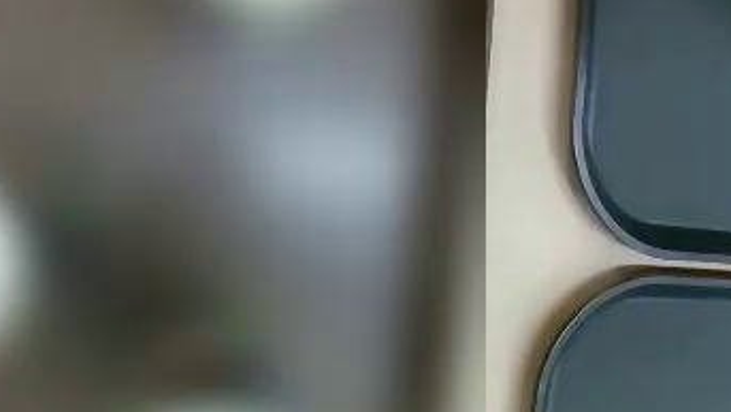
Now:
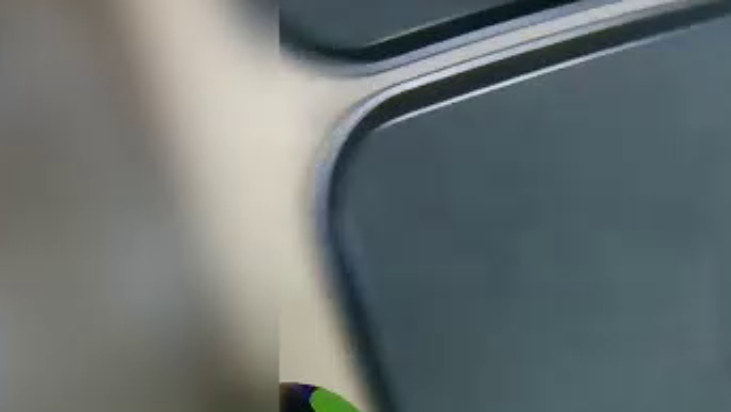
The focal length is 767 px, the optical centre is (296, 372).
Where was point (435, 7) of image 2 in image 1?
[712, 215]
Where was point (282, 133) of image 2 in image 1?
[547, 269]
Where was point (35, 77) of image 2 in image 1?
[343, 91]
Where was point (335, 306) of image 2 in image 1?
out of view
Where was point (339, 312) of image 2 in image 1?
out of view
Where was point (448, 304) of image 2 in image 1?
out of view
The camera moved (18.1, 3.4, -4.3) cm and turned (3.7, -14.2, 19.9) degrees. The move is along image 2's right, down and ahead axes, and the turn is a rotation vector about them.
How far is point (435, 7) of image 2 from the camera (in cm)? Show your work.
Same point in image 1: (712, 215)
Lens distortion: too large to triangulate
Depth by eye ≈ 33.0 cm
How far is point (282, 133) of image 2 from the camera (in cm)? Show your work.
Same point in image 1: (547, 269)
Lens distortion: too large to triangulate
Depth by eye ≈ 34.8 cm
